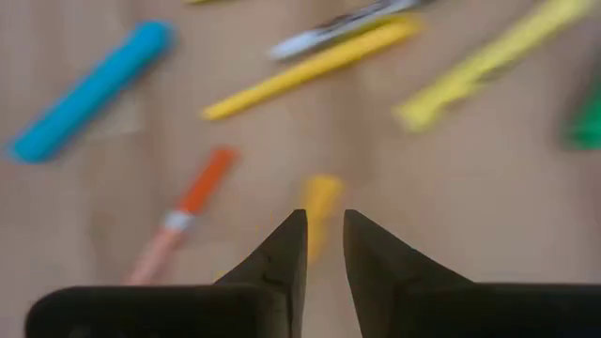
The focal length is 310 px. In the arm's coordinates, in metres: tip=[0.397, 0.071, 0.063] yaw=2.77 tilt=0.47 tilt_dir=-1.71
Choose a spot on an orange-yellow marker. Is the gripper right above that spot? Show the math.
Orange-yellow marker: pixel (319, 203)
Where the gripper would land: (330, 213)
Gap right in the picture ≈ -0.006 m
Gap up in the picture ≈ 0.006 m
Picture right, in the arm's axes = (cos(yaw), sin(yaw)) = (cos(2.77), sin(2.77)) = (-0.932, 0.363)
Picture up, in the arm's axes = (-sin(yaw), cos(yaw)) = (-0.363, -0.932)
Move = gap right · picture right + gap up · picture up = -0.006 · (-0.932, 0.363) + 0.006 · (-0.363, -0.932) = (0.003, -0.008) m
Goal = tip + move = (0.397, 0.071) + (0.003, -0.008) = (0.400, 0.063) m
Distance to move = √(0.003² + (-0.008)²) = 0.009 m
Lined up (within 0.02 m)? 0.009 < 0.02, so yes
